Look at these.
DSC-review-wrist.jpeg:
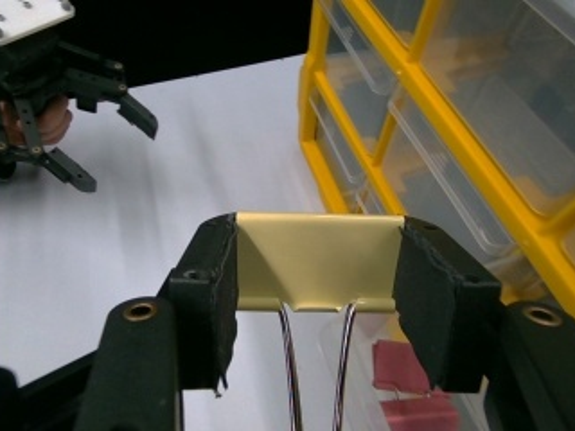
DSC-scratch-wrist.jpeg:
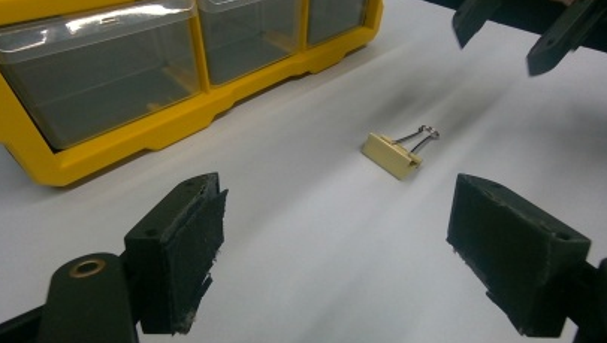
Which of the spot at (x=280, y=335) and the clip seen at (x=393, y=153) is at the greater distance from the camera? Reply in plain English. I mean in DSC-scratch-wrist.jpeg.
The clip seen at (x=393, y=153) is more distant.
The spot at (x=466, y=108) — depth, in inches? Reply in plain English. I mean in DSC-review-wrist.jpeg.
8.0 in or so.
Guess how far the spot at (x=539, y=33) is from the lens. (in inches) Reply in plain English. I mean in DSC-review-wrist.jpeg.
About 6.1 in.
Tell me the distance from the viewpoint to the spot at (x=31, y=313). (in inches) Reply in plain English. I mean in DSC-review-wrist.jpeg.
About 14.0 in from the camera.
